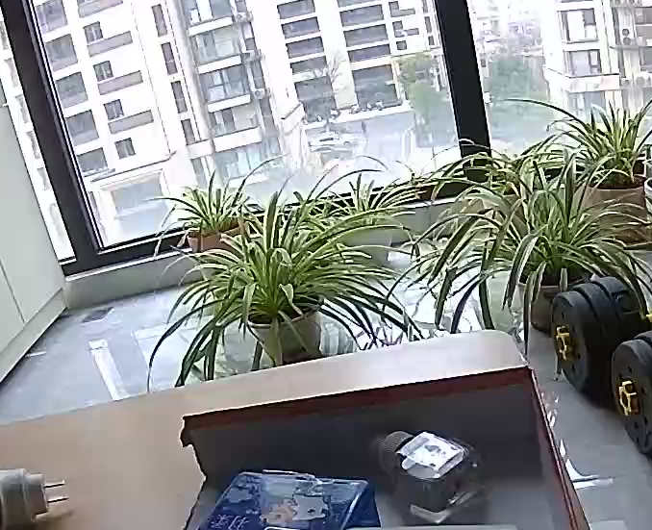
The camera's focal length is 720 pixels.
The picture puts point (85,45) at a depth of 2.0 m.
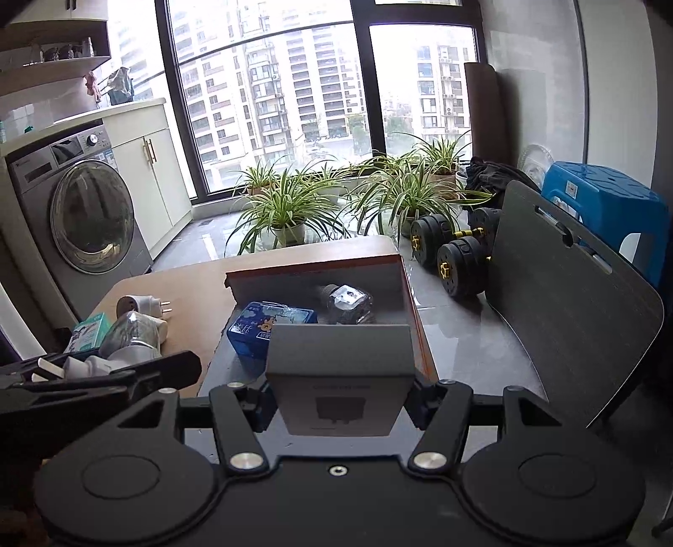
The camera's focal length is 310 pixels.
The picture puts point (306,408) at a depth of 0.1 m.
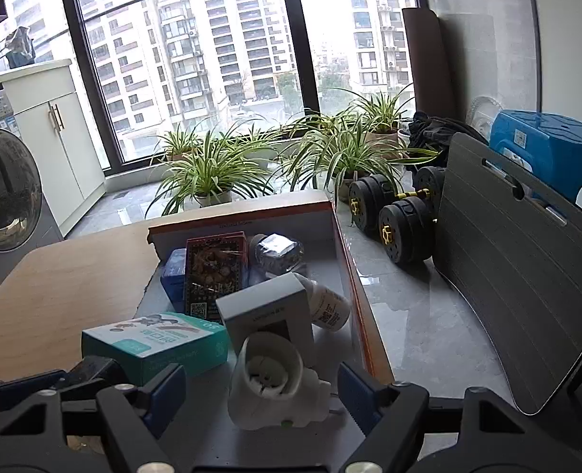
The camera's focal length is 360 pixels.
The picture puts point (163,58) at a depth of 1.7 m.
